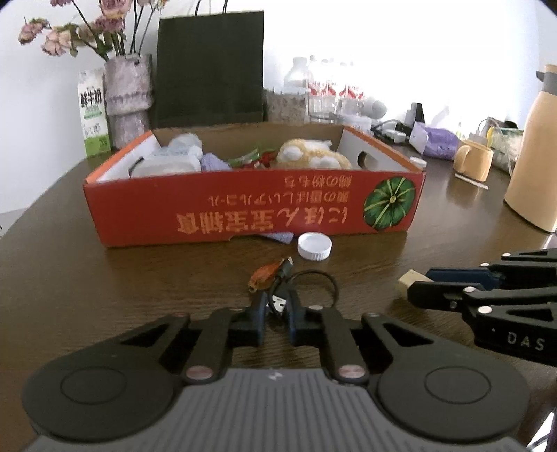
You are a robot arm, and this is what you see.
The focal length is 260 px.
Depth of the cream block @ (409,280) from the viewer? 17.6 centimetres
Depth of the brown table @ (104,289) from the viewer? 18.2 centimetres
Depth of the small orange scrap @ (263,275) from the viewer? 18.8 centimetres
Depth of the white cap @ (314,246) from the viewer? 22.7 centimetres
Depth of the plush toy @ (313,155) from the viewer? 31.7 centimetres
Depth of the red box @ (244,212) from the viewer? 22.3 centimetres
